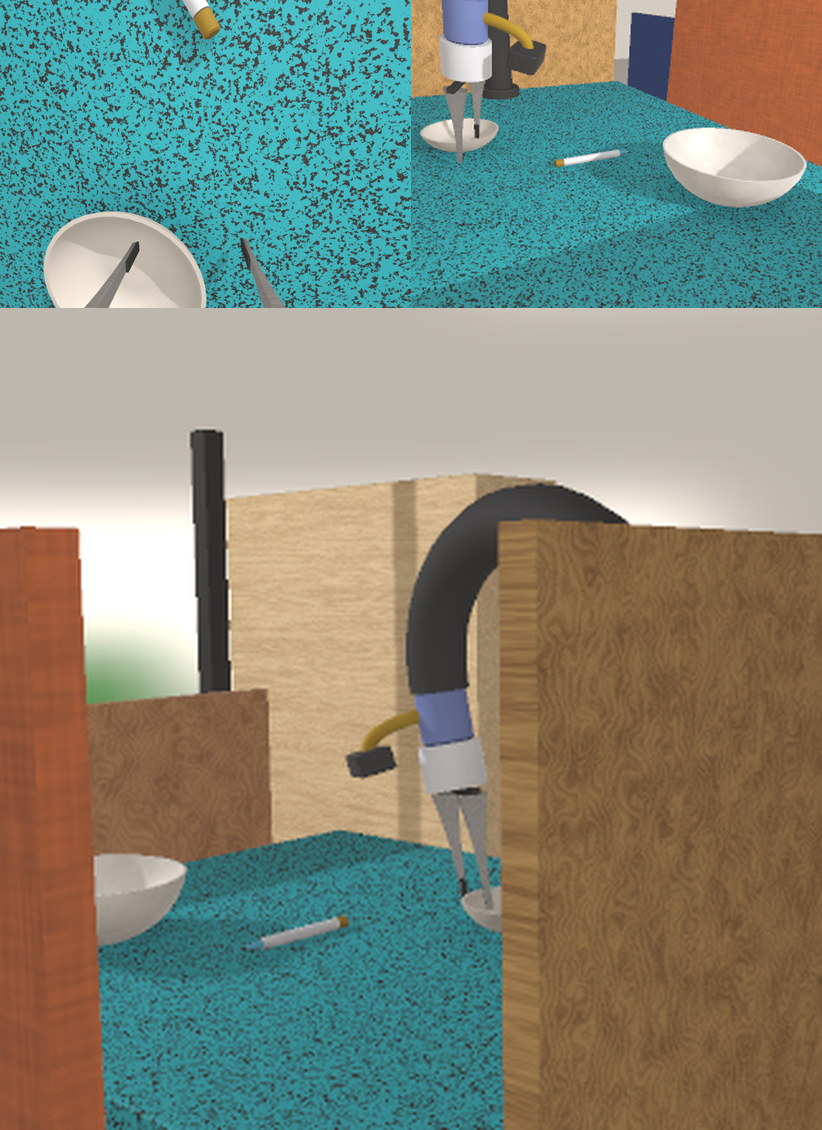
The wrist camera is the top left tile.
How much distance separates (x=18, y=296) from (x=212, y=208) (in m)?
0.203

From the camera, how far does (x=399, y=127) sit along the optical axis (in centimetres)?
13.3

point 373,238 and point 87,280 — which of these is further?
point 87,280

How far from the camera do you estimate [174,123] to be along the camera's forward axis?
0.147m

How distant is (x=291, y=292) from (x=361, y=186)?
9.3 cm

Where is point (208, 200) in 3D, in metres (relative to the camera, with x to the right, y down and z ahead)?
(0.002, 0.033, 0.158)

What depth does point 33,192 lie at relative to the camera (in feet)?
0.564

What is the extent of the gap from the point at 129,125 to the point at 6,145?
9.9 centimetres

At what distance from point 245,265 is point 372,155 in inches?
4.42

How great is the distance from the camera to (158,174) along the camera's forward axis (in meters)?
0.157

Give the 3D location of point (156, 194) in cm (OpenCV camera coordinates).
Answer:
(-3.5, 2.9, 16.1)

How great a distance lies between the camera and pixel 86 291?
174mm

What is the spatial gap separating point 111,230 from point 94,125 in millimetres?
77

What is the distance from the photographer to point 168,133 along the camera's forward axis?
0.149 meters

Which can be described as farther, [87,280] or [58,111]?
[87,280]

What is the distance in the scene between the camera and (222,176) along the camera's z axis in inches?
5.99

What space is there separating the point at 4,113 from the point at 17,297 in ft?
0.554

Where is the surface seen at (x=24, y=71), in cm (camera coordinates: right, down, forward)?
(-12.3, -5.6, 14.9)

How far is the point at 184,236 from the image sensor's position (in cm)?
16.7

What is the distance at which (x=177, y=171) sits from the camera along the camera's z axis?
15.5cm
